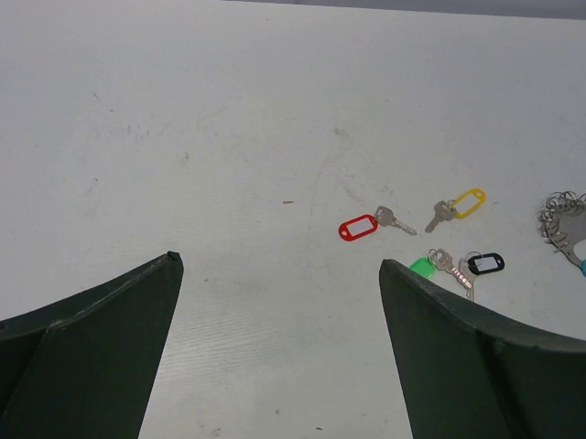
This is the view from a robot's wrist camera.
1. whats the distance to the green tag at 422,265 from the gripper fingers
289 mm
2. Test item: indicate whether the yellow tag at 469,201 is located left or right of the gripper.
Right
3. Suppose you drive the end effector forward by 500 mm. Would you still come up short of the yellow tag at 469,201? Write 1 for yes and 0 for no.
0
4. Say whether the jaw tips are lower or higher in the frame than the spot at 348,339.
Higher
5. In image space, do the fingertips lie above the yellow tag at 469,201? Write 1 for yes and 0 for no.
0
